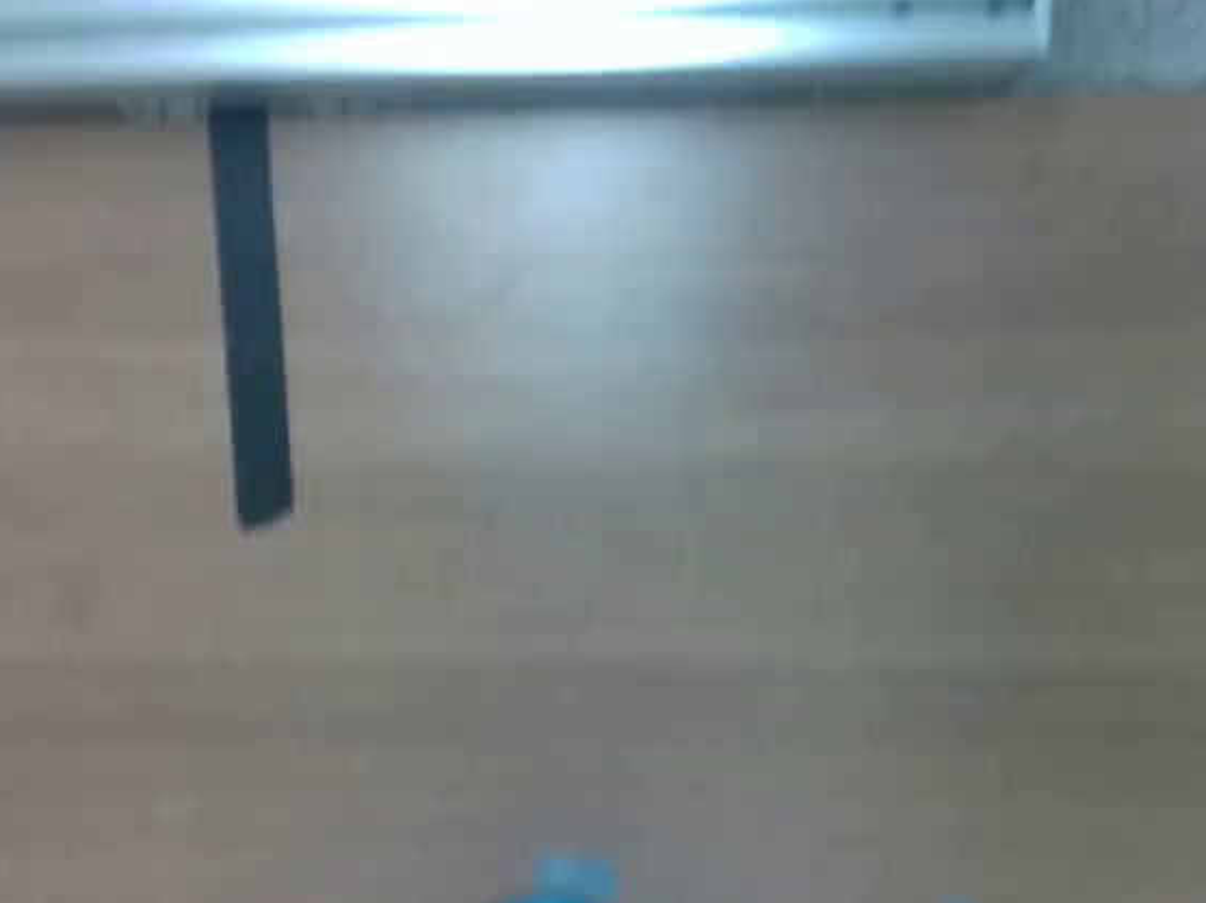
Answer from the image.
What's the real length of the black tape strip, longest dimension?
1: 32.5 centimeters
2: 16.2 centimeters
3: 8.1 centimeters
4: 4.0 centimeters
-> 2: 16.2 centimeters
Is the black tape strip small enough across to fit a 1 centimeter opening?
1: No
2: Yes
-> 1: No
